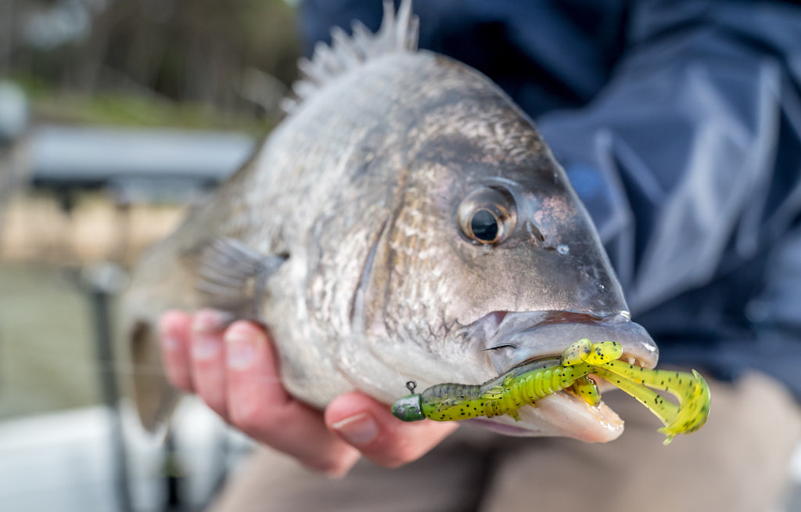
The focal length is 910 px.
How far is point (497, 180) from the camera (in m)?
0.267
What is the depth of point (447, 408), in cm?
23.7
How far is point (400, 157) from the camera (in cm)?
30.0
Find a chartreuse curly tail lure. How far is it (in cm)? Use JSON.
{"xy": [565, 379], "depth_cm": 21.6}
